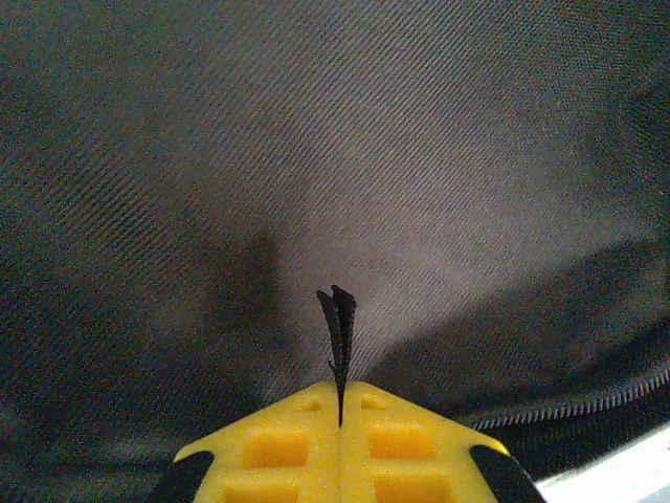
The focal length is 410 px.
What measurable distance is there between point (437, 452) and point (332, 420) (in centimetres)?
1.9

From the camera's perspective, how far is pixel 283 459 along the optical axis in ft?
0.237

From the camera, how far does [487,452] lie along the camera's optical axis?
2.45 inches

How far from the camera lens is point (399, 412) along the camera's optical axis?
75 millimetres

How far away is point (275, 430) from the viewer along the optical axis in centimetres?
7.1

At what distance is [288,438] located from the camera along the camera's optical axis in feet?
0.235

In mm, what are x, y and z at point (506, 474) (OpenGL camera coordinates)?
(24, -31, -57)

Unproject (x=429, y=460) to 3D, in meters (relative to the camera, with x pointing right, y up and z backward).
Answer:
(0.014, -0.031, -0.061)

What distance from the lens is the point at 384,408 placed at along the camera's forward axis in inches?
3.08

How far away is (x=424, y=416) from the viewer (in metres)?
0.073

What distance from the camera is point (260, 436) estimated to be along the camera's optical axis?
0.070m

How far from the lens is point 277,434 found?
0.072 meters

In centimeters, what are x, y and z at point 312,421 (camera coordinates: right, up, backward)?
(-0.4, -3.0, -7.3)
